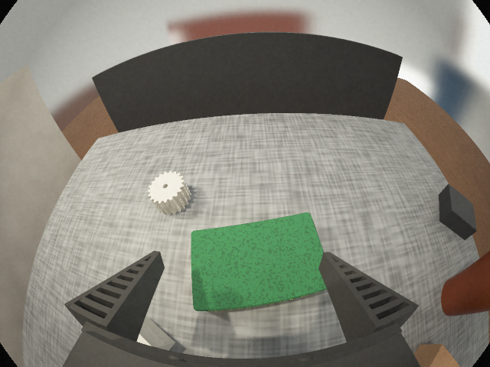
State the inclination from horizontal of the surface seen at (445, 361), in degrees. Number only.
0
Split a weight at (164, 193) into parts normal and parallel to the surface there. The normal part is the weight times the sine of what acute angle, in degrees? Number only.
90
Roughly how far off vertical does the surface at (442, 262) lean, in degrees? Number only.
90
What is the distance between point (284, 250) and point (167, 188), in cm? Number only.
12.5
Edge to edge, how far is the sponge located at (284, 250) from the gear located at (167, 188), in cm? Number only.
4.2
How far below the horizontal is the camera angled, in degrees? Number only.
51
